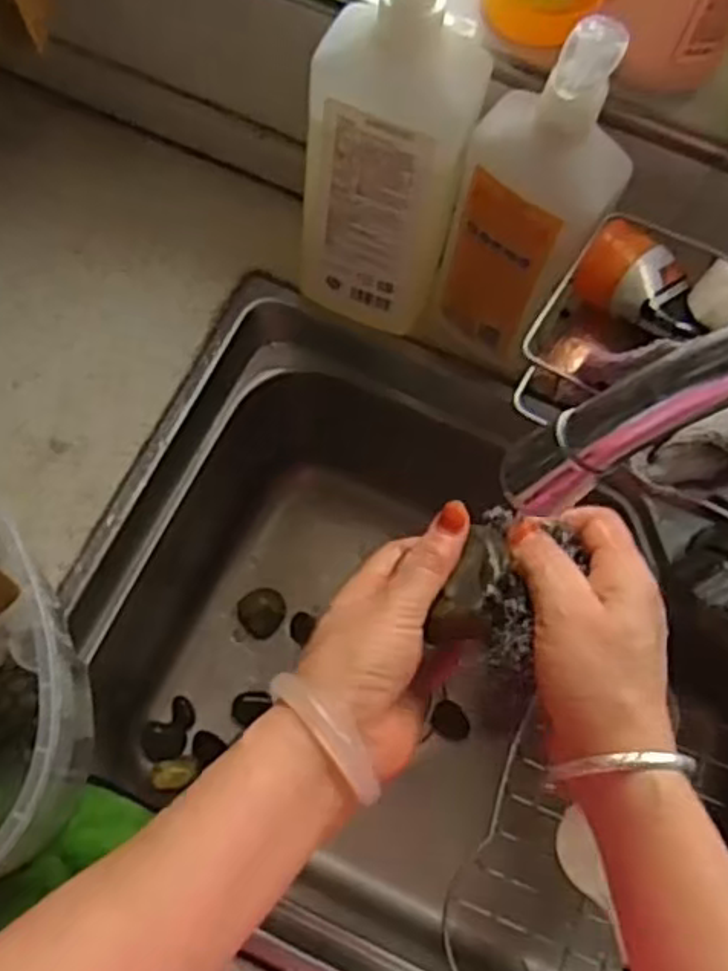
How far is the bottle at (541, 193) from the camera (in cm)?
54.3
